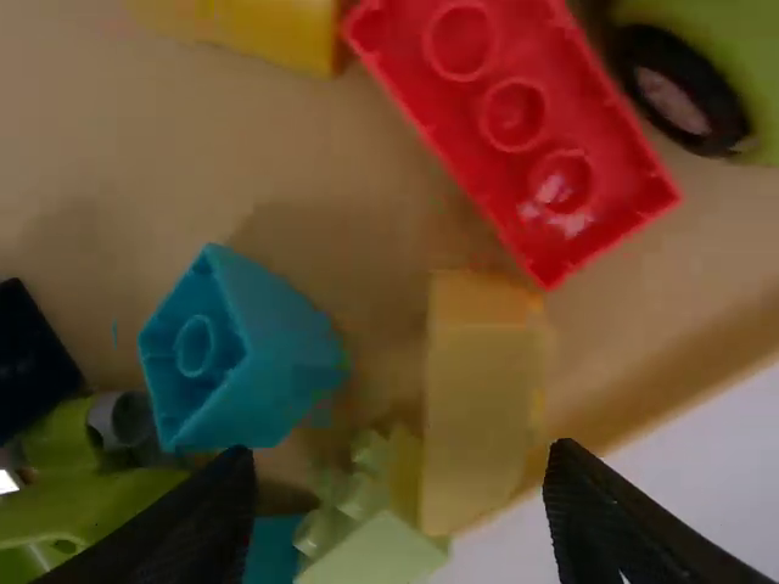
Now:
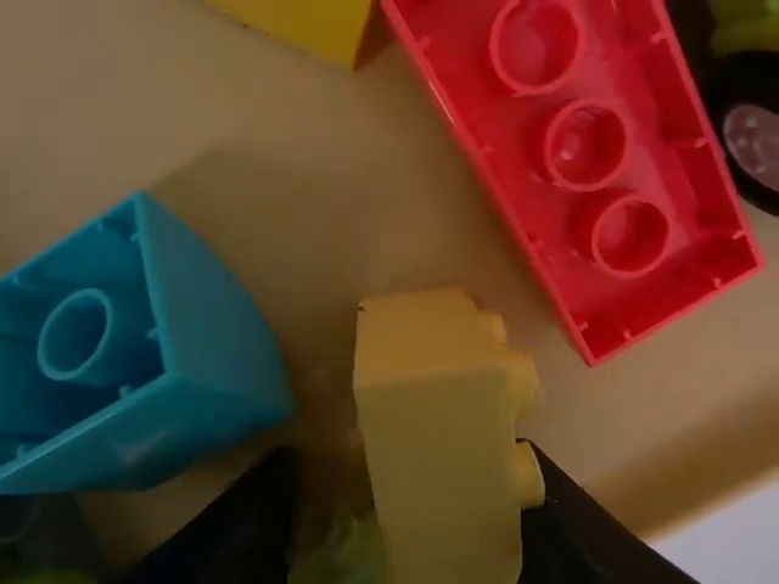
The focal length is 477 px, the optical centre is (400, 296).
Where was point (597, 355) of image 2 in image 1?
[547, 283]
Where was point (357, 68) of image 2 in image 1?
[337, 77]
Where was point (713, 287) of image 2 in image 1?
[642, 219]
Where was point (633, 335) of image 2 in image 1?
[574, 264]
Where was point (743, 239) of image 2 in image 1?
[659, 177]
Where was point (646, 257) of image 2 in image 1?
[580, 200]
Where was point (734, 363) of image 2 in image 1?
[687, 287]
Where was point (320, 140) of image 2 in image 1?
[316, 135]
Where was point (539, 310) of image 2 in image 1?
[506, 254]
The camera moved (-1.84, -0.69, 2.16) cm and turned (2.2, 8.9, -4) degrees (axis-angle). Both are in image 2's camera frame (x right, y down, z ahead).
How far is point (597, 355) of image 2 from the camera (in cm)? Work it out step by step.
Same point in image 1: (547, 283)
Lens distortion: small
With the camera's turn undone = (547, 283) rotated by (-2.2, -8.9, 4) degrees = (469, 309)
Parallax in x = 469 − 597 = -128 px
Pixels from centre = 469 − 400 = 69 px
Depth = (focal length × move right − pixels from centre × move ahead) ÷ parallax = (477 × (-1.84) − 69 × 2.16) ÷ (-128) = (-877.68 − 149.04) ÷ (-128) = -1026.72 ÷ (-128) = 8.0 cm
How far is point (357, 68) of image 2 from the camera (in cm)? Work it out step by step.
Same point in image 1: (337, 77)
Lens distortion: small
With the camera's turn undone = (337, 77) rotated by (-2.2, -8.9, 4) degrees = (277, 86)
Parallax in x = 277 − 357 = -80 px
Pixels from centre = 277 − 400 = -123 px
Depth = (focal length × move right − pixels from centre × move ahead) ÷ parallax = (477 × (-1.84) − (-123) × 2.16) ÷ (-80) = (-877.68 − (-265.68)) ÷ (-80) = -612 ÷ (-80) = 7.7 cm
